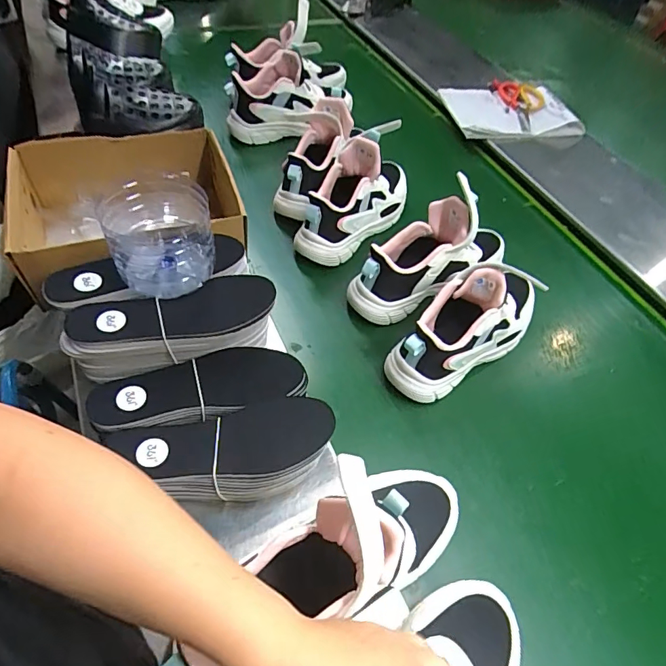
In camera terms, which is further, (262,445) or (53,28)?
(53,28)

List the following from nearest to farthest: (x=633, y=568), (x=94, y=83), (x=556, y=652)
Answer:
1. (x=556, y=652)
2. (x=633, y=568)
3. (x=94, y=83)

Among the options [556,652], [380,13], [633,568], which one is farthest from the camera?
[380,13]

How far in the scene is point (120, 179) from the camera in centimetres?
68.7

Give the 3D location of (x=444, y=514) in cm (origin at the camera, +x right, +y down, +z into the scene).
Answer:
(10.0, 16.3, 41.2)

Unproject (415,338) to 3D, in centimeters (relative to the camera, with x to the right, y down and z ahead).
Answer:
(9.1, 0.6, 50.4)

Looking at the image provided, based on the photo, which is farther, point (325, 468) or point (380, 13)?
point (380, 13)

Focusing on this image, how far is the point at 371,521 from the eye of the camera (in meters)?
0.319

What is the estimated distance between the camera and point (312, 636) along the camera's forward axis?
250 millimetres

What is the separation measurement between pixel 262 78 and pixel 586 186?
0.645 meters

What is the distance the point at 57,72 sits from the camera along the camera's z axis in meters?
1.122

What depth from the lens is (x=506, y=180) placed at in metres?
0.901

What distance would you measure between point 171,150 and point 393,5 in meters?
1.023

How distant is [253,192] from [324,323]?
33.8 cm

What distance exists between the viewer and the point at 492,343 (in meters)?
0.584

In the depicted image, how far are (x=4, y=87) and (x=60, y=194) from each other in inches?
22.42

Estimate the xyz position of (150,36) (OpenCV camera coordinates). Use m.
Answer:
(-0.306, -0.499, 0.770)

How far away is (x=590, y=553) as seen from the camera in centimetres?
47.8

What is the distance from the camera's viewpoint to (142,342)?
0.464 meters

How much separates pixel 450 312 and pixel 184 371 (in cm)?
34.0

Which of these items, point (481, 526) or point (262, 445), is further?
point (481, 526)

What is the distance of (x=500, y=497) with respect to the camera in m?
0.505

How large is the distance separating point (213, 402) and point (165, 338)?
81 millimetres
